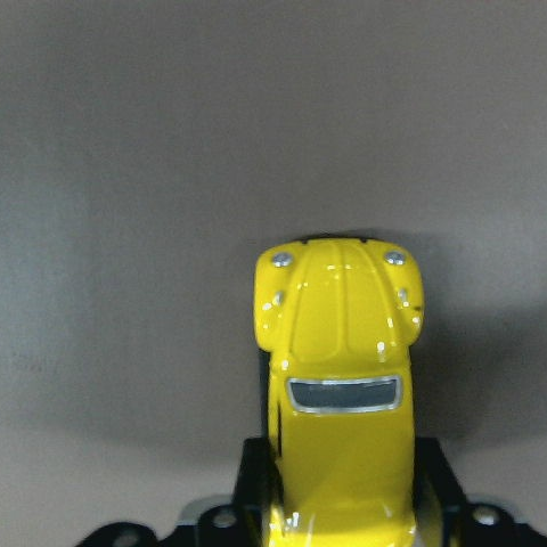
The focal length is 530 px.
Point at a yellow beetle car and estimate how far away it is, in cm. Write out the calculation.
Location: (339, 301)
Endpoints: (268, 392), (410, 392)
Apparent size = 410 - 268 = 142 px
Real size ≈ 3.8 cm
Distance = focal length × real size / apparent size = 530 × 3.8 / 142 = 14.2 cm
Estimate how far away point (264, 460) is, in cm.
14.1
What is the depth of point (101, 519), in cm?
17.9
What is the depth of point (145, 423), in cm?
17.5
